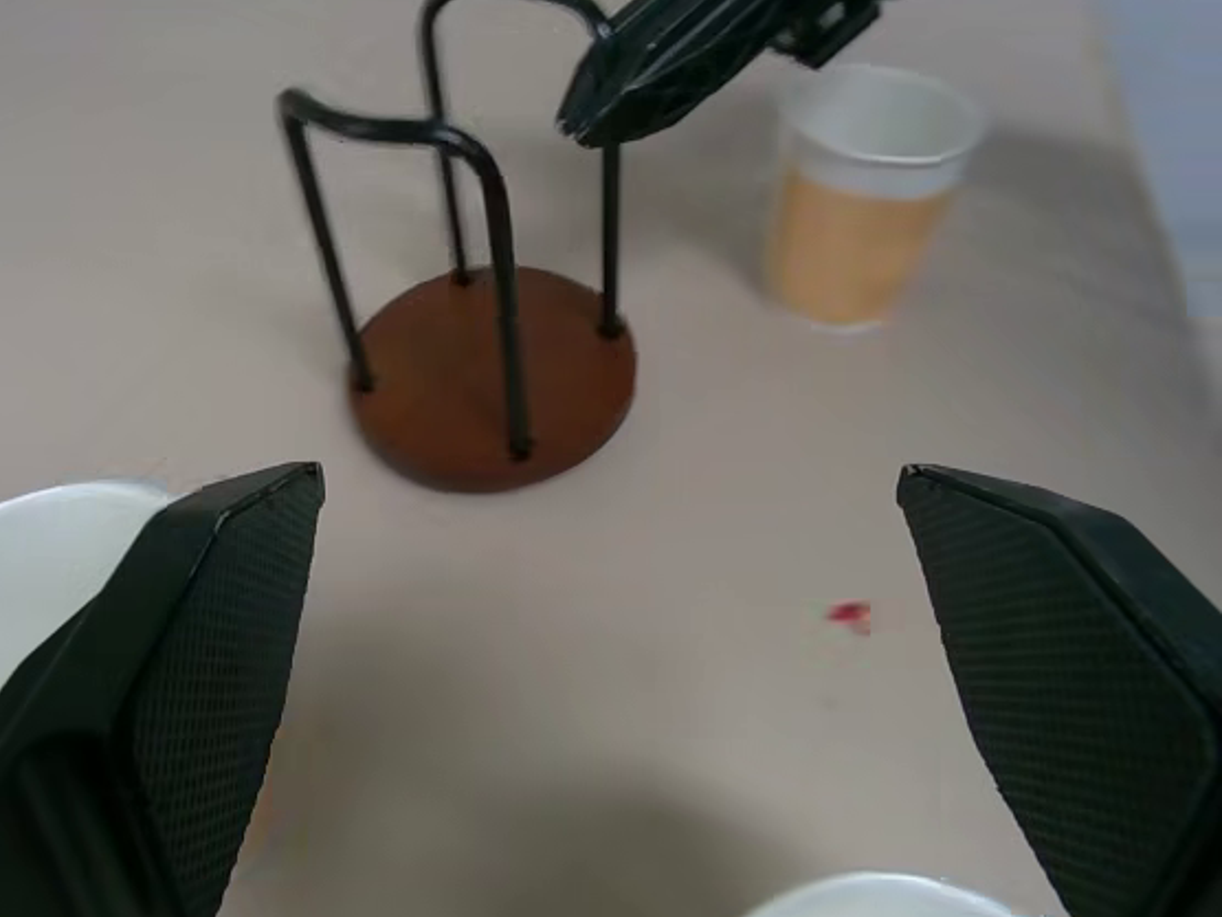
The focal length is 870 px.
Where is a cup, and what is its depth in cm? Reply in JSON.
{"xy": [858, 236], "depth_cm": 31.8}
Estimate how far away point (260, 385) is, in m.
0.331
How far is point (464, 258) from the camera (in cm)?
35.3
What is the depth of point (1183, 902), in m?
0.062
